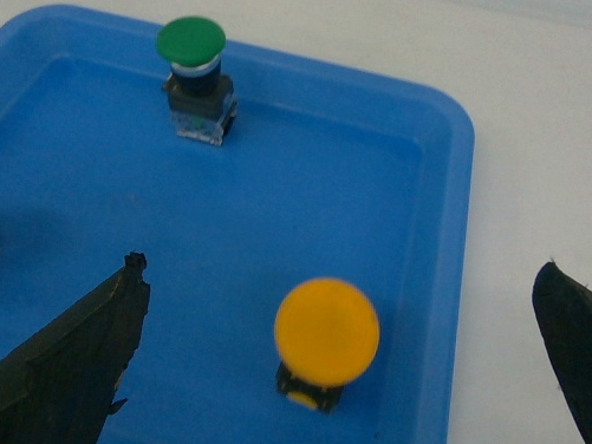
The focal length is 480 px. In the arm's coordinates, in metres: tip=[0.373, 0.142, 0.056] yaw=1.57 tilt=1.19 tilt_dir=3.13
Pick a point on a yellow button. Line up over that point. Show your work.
Yellow button: pixel (325, 340)
Going straight down, the gripper lands at: (320, 383)
Offset right in the image: about 0.002 m
Offset up in the image: about 0.014 m
Image right, in the arm's axes = (cos(yaw), sin(yaw)) = (cos(1.57), sin(1.57)) = (0.001, 1.000)
Image up, in the arm's axes = (-sin(yaw), cos(yaw)) = (-1.000, 0.001)
Move = offset right * image right + offset up * image up = 0.002 * (0.001, 1.000) + 0.014 * (-1.000, 0.001) = (-0.014, 0.002) m
New position = tip + move = (0.373, 0.142) + (-0.014, 0.002) = (0.359, 0.144) m
Length of the move = sqrt((-0.014)^2 + 0.002^2) = 0.014 m
Lined up to begin with (within 0.02 m)? 0.014 < 0.02, so yes
